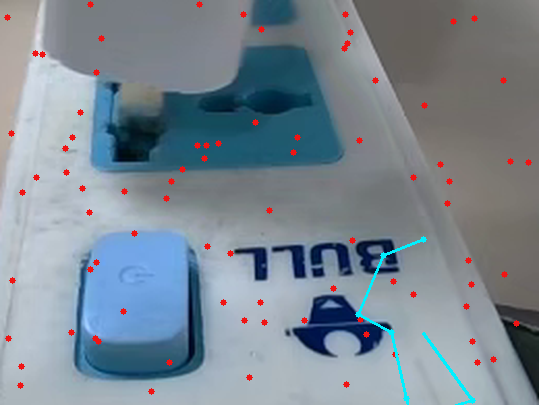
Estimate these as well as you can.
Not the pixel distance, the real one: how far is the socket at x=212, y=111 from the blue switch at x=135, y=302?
approximately 41 mm
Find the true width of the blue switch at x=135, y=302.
approximately 11 mm
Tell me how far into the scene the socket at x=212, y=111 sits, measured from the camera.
approximately 110 mm
